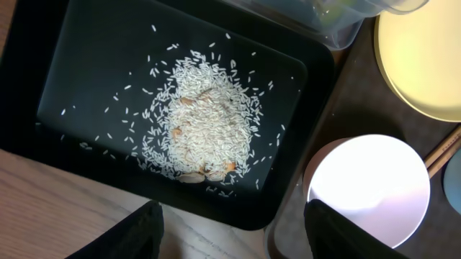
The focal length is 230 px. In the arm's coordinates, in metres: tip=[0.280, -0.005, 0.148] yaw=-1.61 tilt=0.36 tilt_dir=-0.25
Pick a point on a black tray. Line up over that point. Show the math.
Black tray: pixel (87, 72)
Spot straight below the gripper: (219, 147)
Error right in the image ≈ -0.135 m
Error up in the image ≈ 0.075 m
Image right, in the arm's axes = (cos(yaw), sin(yaw)) = (cos(-1.61), sin(-1.61)) = (-0.039, -0.999)
Image up, in the arm's axes = (-sin(yaw), cos(yaw)) = (0.999, -0.039)
Move = error right * image right + error up * image up = -0.135 * (-0.039, -0.999) + 0.075 * (0.999, -0.039) = (0.080, 0.132) m
Goal = tip + move = (0.280, -0.005) + (0.080, 0.132) = (0.360, 0.127) m
Length of the move = sqrt(0.080^2 + 0.132^2) = 0.154 m
Already lined up (within 0.02 m)? 0.154 >= 0.02, so no
